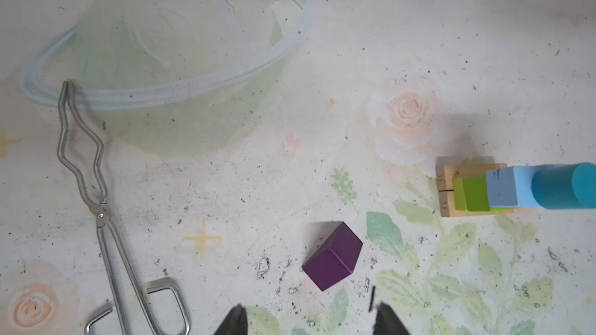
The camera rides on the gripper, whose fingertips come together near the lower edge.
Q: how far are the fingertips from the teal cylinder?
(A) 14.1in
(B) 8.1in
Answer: B
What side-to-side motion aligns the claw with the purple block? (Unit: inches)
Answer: right 0.8in
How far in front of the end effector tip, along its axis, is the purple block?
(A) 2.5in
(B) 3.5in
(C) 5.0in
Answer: C
